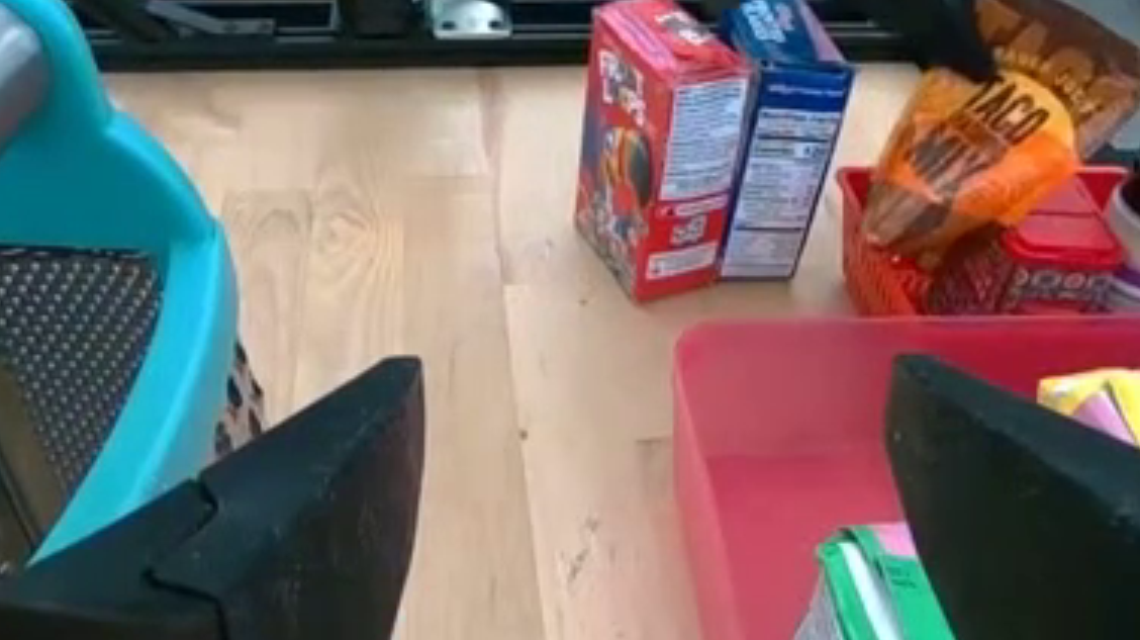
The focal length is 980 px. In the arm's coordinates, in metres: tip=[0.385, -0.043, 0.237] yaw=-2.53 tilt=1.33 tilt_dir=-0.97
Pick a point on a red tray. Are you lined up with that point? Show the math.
Red tray: at (962, 383)
Where the gripper would land if it went straight down: below the image
Offset right in the image ~ 0.029 m
Offset up in the image ~ -0.009 m, ignoring height (the point only appears above the landing spot because of the viewpoint)
Image right, in the arm's axes = (cos(yaw), sin(yaw)) = (cos(-2.53), sin(-2.53)) = (-0.819, -0.574)
Image up, in the arm's axes = (-sin(yaw), cos(yaw)) = (0.574, -0.819)
Move = offset right * image right + offset up * image up = 0.029 * (-0.819, -0.574) + (-0.009) * (0.574, -0.819) = (-0.029, -0.009) m
New position = tip + move = (0.385, -0.043) + (-0.029, -0.009) = (0.356, -0.052) m
Length of the move = sqrt((-0.029)**2 + (-0.009)**2) = 0.030 m
Lined up (within 0.02 m)? 0.030 >= 0.02, so no
